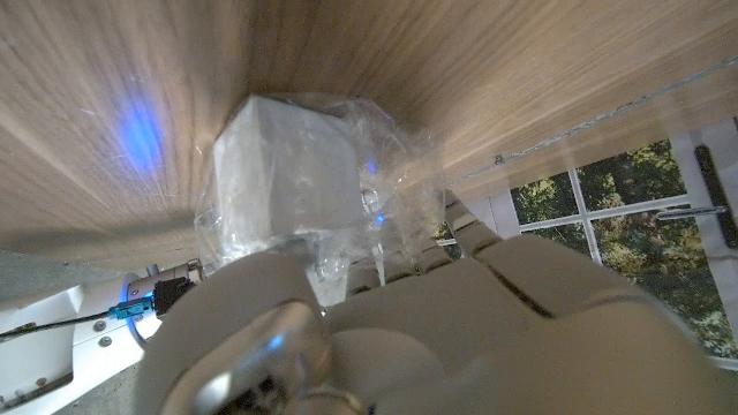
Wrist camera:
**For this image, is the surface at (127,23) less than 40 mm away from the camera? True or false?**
False

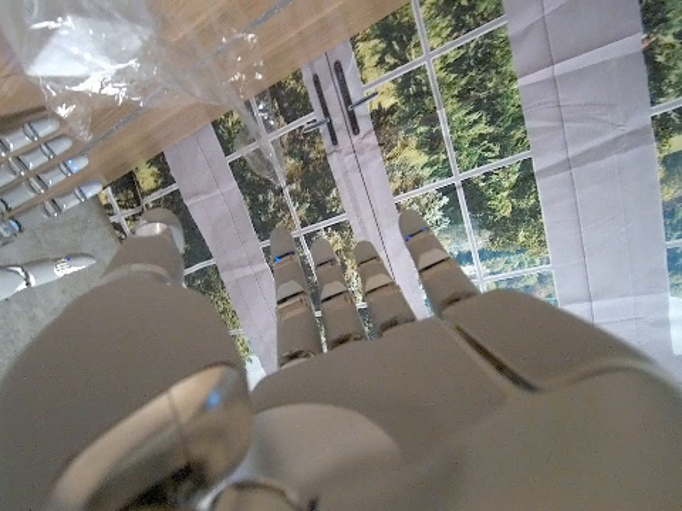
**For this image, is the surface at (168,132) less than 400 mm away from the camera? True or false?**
False

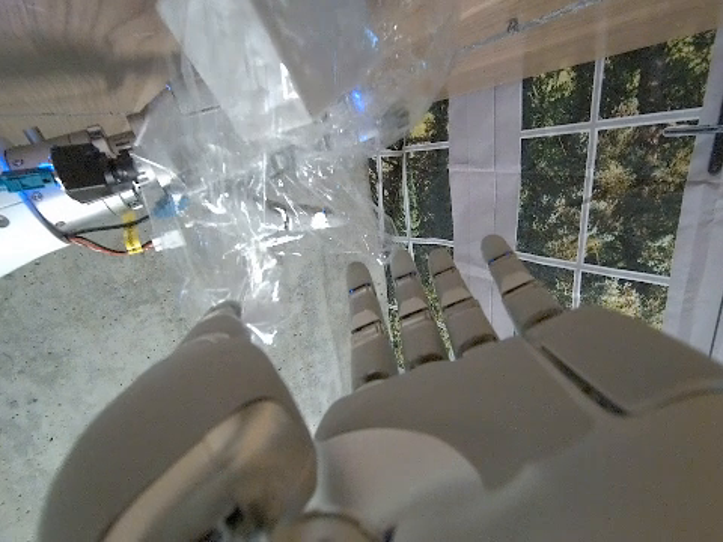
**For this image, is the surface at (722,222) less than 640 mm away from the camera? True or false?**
True

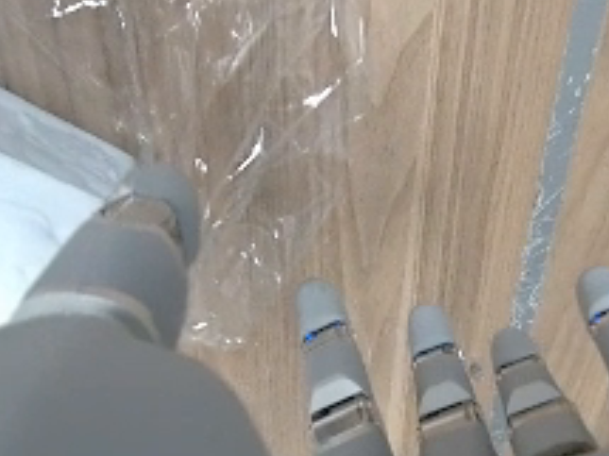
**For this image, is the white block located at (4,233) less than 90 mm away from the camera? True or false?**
False

